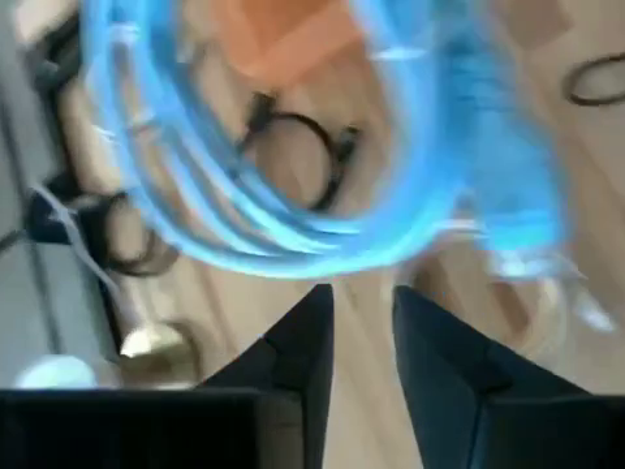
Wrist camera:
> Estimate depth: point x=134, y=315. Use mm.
495 mm.
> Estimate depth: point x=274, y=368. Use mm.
64 mm.
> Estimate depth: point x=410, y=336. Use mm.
88 mm.
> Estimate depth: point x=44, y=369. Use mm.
352 mm.
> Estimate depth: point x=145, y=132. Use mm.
518 mm.
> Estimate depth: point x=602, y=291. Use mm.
300 mm.
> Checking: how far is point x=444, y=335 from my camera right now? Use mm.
75 mm.
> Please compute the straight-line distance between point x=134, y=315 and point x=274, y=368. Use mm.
481 mm.
